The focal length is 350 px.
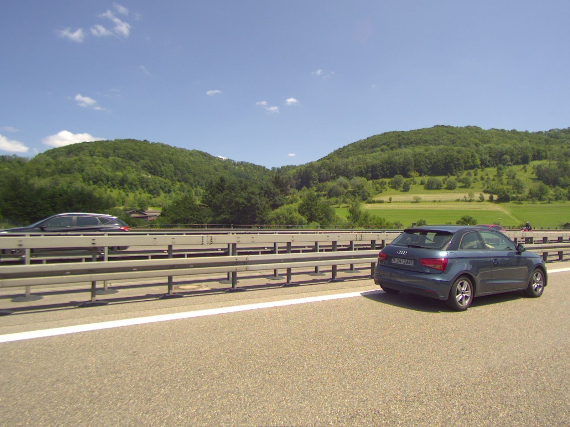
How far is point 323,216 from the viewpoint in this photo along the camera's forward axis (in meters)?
72.4

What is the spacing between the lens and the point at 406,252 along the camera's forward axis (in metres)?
5.79

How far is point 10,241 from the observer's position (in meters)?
5.34

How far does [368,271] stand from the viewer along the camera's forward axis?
6.33 metres

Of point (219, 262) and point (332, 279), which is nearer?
point (219, 262)

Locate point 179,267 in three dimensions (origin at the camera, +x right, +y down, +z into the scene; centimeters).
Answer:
(-195, 96, 645)

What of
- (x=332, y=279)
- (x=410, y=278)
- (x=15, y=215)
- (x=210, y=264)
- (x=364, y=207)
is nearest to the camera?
(x=410, y=278)

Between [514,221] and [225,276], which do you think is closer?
[225,276]

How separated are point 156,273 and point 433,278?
4670 millimetres

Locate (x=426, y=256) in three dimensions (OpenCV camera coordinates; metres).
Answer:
(2.28, 0.67, 5.66)

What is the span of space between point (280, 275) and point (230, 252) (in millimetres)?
1532

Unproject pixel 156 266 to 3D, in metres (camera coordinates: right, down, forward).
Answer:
(-2.31, 0.92, 6.30)

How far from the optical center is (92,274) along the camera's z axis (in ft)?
18.6

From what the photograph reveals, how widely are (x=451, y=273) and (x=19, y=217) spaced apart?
17197 mm

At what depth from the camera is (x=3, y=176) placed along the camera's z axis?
14256 mm

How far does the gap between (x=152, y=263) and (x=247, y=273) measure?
3.66 metres

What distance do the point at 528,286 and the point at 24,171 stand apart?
1992 cm

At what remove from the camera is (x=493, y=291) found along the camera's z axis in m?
7.21

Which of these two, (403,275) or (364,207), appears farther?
(364,207)

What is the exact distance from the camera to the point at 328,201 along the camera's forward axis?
75885 millimetres

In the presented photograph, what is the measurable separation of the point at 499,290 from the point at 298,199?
228ft

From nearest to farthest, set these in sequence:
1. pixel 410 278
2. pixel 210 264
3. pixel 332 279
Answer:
pixel 410 278 → pixel 210 264 → pixel 332 279

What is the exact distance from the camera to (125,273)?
19.6 ft
